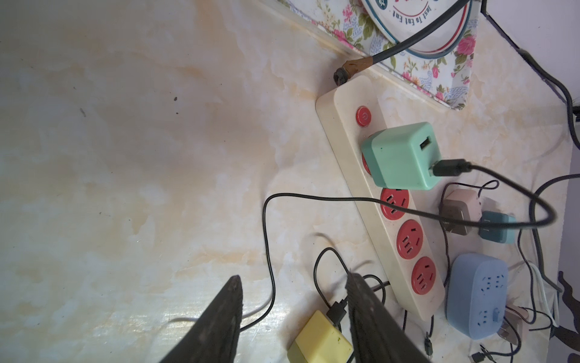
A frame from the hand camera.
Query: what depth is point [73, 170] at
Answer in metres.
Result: 0.121 metres.
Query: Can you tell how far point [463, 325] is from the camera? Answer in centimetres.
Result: 26.6 centimetres.
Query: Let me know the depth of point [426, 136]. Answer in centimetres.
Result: 13.8 centimetres.
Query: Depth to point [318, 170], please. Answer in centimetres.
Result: 19.3 centimetres.
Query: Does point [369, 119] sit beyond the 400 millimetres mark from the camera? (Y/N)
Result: N.
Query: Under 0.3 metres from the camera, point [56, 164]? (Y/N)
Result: Y.
